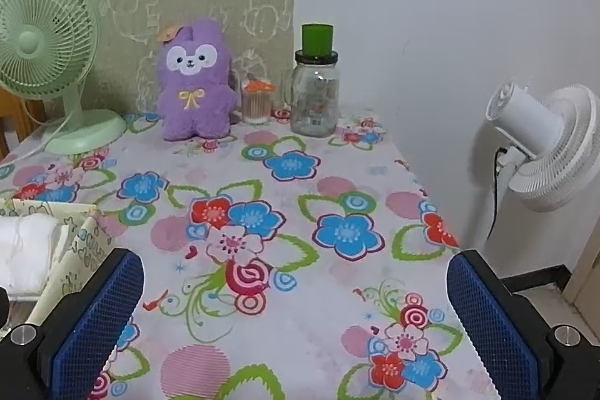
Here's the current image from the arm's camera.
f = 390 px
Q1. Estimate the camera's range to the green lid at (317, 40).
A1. Somewhere near 60.5cm.

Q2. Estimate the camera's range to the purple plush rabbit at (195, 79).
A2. Somewhere near 63.3cm.

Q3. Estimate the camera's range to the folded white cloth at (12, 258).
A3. Somewhere near 22.1cm.

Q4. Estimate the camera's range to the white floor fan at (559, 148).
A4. Somewhere near 63.0cm.

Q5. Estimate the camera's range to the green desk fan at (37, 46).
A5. Somewhere near 46.8cm.

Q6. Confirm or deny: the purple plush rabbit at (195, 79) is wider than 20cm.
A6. nope

